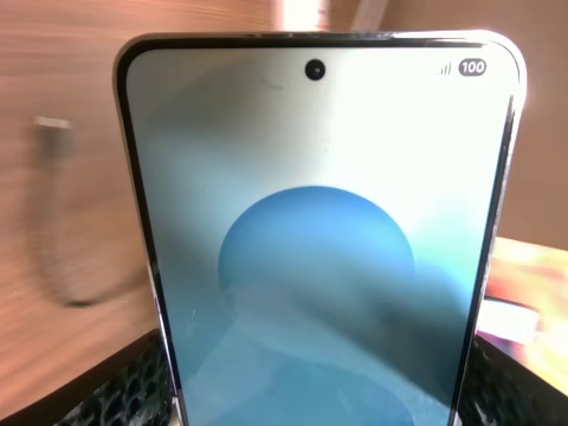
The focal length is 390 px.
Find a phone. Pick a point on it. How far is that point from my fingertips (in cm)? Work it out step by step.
Where the fingertips would meet: at (314, 349), depth ≈ 9.5 cm
Phone: at (318, 142), depth ≈ 7.2 cm
Ahead = object depth - fingertip depth = 7.2 - 9.5 = -2.3 cm
Right of the fingertips ≈ 0.1 cm
Down from the fingertips ≈ -4.7 cm
Distance = sqrt(ahead^2 + right^2 + down^2) = sqrt((-2.3)^2 + 0.1^2 + (-4.7)^2) = 5.2 cm
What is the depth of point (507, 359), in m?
0.077
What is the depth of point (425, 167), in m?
0.073
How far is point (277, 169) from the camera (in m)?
0.074
